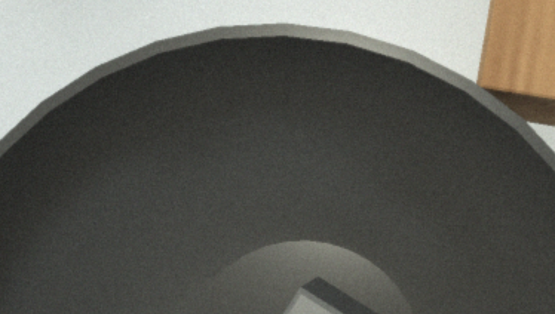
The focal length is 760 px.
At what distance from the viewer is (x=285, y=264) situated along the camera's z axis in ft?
0.74

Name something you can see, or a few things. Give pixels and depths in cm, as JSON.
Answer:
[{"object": "bowl", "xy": [201, 256], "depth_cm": 23.0}]

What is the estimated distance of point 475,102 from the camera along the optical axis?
0.17m

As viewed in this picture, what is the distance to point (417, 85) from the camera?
187 mm

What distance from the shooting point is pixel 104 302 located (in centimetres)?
22.9

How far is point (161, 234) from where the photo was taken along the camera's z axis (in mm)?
229
